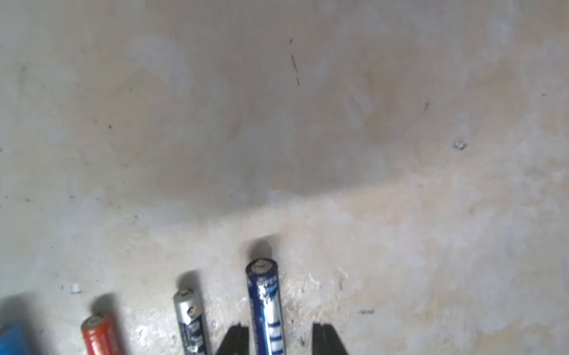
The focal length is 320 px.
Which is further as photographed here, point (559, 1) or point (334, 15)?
point (559, 1)

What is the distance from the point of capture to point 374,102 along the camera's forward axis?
14.1cm

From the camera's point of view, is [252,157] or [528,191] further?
[528,191]

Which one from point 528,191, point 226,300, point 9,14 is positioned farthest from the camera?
point 528,191

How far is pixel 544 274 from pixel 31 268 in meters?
0.25

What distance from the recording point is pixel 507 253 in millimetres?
174

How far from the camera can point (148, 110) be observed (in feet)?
0.39

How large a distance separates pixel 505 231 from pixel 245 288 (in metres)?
0.14

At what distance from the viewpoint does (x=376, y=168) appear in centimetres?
14.7

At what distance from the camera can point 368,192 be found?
0.15 meters

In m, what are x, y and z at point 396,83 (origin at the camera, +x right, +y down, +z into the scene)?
(0.049, -0.039, 0.142)

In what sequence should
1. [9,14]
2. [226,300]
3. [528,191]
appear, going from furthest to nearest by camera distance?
[528,191] → [226,300] → [9,14]

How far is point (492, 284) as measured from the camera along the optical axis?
0.576 feet

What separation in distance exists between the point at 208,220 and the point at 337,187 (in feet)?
0.19

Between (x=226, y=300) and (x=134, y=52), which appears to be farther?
(x=226, y=300)

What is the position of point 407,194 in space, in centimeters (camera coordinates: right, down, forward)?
(5.7, 0.7, 15.4)

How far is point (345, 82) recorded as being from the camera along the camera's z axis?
0.14 m

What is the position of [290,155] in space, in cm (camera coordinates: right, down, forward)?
(0.2, -0.9, 13.6)

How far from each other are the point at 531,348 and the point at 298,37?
0.20 m

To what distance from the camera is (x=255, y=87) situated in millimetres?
127

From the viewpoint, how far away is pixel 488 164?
16.2 cm

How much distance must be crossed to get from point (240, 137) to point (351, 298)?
89mm

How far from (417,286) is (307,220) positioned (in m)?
0.07
